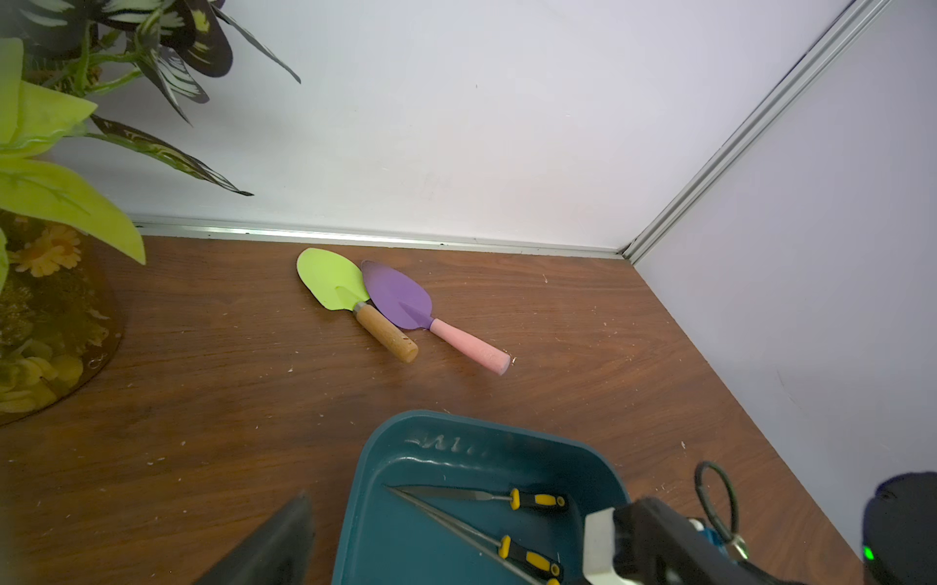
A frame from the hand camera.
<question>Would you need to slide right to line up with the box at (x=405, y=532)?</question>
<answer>nope</answer>
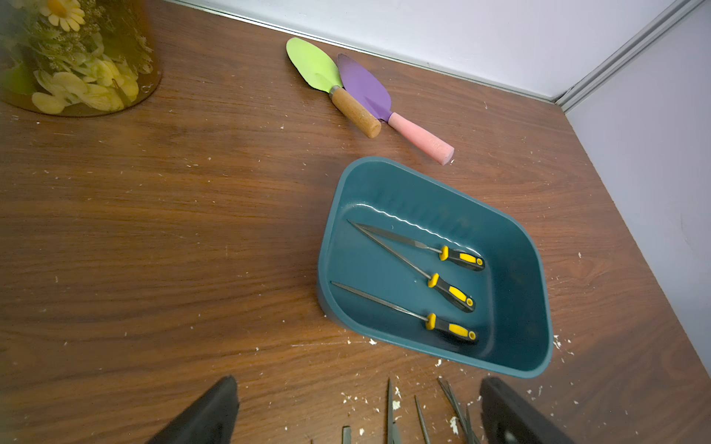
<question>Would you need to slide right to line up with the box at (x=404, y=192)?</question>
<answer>yep</answer>
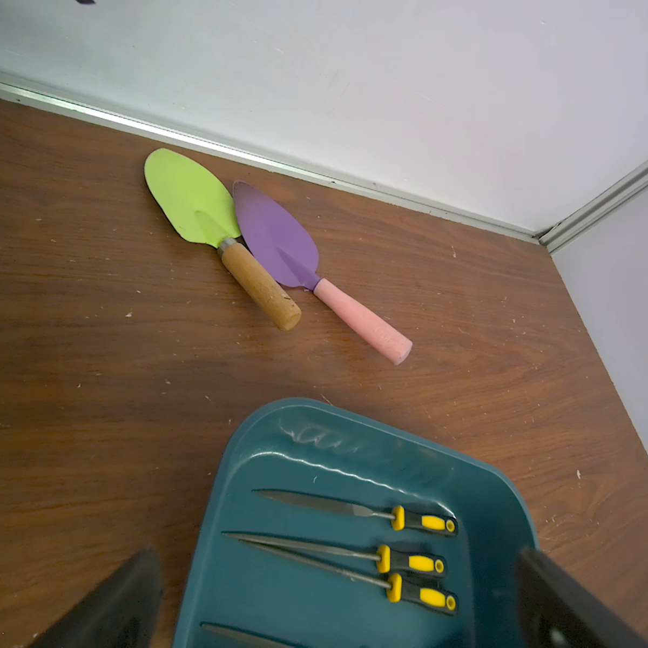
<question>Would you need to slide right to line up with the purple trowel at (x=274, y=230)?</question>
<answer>nope</answer>
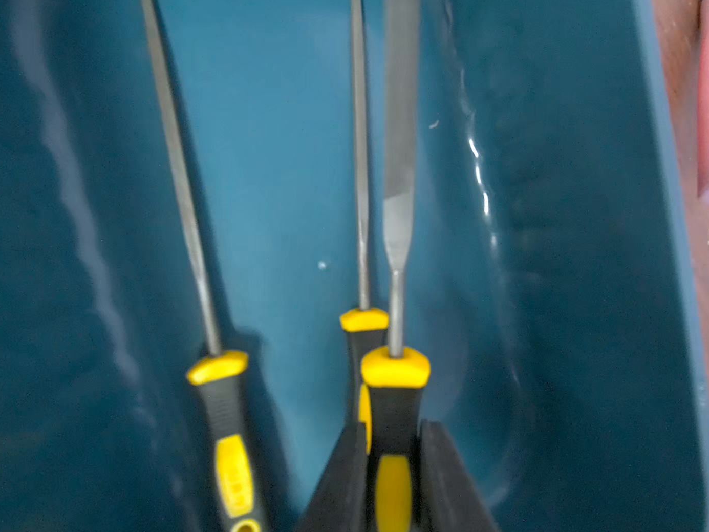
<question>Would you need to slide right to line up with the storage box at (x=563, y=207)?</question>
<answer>yep</answer>
